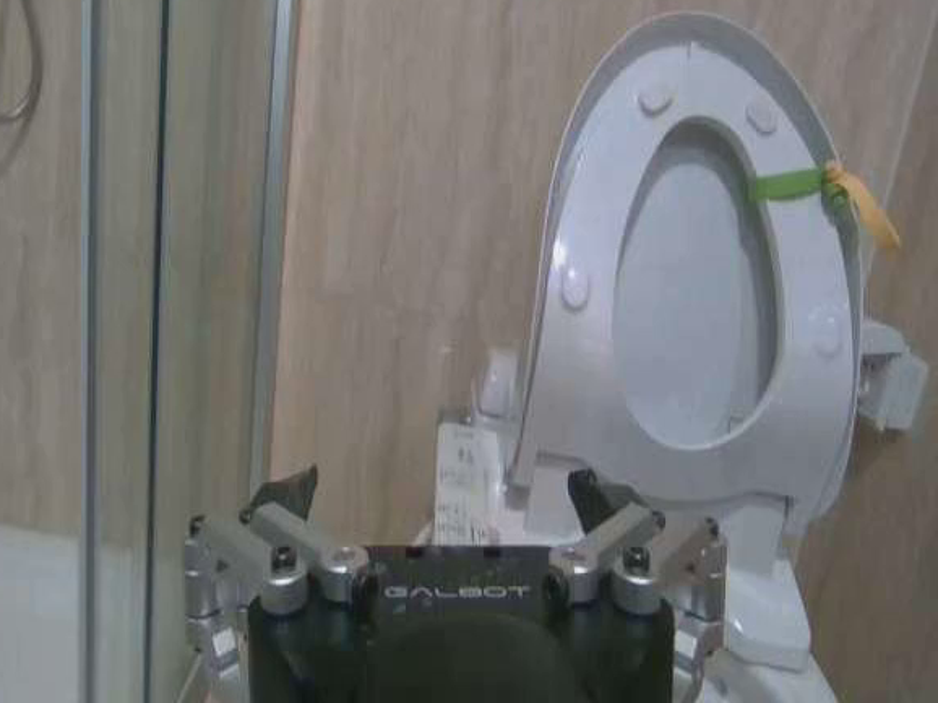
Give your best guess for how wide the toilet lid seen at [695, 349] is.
39 cm
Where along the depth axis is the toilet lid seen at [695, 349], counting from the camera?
69 cm
